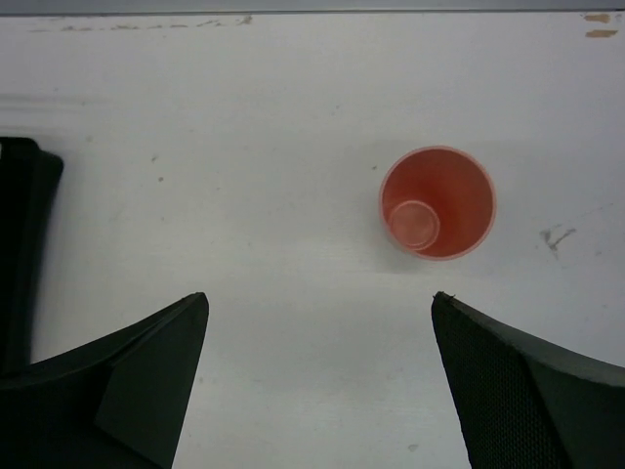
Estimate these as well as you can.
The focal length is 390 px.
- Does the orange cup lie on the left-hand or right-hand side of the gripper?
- Right
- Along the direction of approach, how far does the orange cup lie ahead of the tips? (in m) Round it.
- About 0.19m
